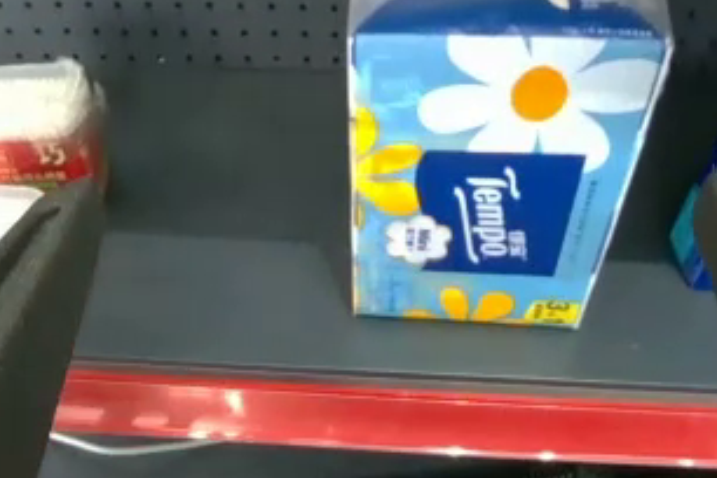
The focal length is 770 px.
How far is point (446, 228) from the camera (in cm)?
40.0
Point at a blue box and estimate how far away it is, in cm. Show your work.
Location: (511, 55)
Opposite edges: (352, 144), (640, 144)
Size in the image = 640 - 352 = 288 px
Real size ~ 13.2 cm
Depth = focal length * real size / size in the image = 770 * 13.2 / 288 = 35.3 cm
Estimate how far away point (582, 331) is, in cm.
45.9
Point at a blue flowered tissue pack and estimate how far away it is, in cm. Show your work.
Location: (507, 5)
Opposite edges: (350, 72), (664, 72)
Size in the image = 664 - 350 = 314 px
Real size ~ 13.2 cm
Depth = focal length * real size / size in the image = 770 * 13.2 / 314 = 32.4 cm
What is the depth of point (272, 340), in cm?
45.9
